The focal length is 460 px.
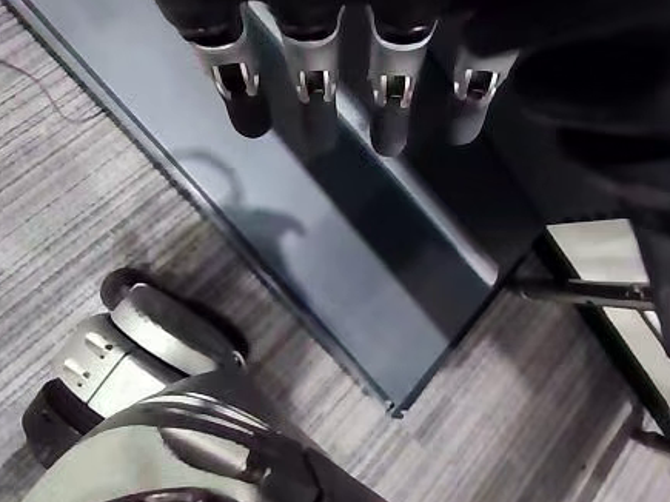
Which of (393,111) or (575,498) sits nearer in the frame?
(393,111)

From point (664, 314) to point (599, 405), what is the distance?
2.894ft

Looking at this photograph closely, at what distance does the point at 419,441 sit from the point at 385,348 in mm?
256

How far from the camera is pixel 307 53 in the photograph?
0.132 meters

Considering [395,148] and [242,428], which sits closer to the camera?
[395,148]

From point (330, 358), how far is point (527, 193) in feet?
1.165

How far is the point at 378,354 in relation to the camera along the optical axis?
1.733ft

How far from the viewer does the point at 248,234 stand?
0.494 m

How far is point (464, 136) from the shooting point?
0.511 ft

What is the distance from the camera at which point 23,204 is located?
560mm

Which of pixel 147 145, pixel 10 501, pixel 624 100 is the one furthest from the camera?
pixel 10 501

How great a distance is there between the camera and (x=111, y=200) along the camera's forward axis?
1.928 feet

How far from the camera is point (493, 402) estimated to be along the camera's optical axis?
0.748 m

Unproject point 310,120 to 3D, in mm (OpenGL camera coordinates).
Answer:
(-8, 44, -160)

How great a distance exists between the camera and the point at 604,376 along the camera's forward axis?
2.710 ft

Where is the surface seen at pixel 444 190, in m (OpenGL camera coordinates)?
(0.137, 0.075, -0.571)

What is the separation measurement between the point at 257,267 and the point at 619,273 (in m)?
0.520

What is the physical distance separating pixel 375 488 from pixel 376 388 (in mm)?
241

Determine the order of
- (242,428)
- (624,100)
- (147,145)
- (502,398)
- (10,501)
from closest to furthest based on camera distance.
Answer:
1. (624,100)
2. (242,428)
3. (147,145)
4. (10,501)
5. (502,398)

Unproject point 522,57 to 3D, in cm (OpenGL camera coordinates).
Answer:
(3.0, 3.1, -7.3)

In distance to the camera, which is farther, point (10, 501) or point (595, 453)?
point (595, 453)

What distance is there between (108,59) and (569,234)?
62.6 centimetres

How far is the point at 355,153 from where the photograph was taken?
0.538 metres
